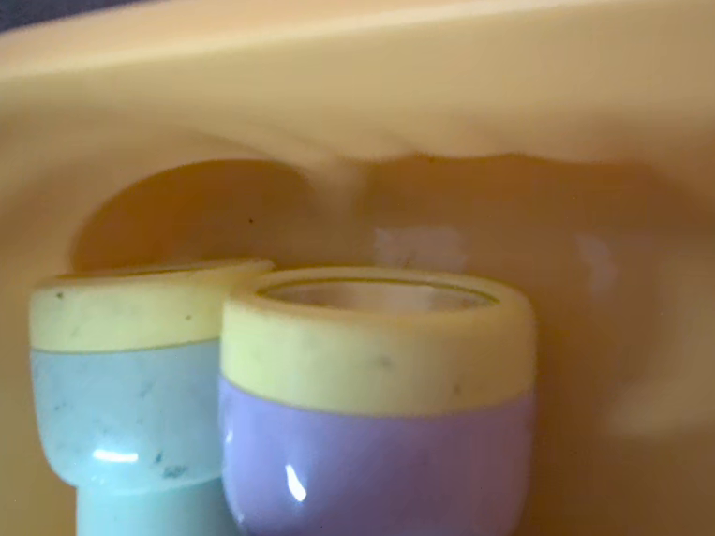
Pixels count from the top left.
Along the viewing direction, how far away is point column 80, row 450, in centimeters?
10.3 centimeters from the camera.
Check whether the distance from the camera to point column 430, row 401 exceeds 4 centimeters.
Yes.
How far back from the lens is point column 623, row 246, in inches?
Approximately 3.8 inches.
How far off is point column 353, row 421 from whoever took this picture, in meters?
Point column 353, row 421 sits about 0.072 meters away.
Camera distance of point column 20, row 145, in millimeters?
The depth is 95 millimeters.
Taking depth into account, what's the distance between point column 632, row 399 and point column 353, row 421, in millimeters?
Close to 49 millimeters.
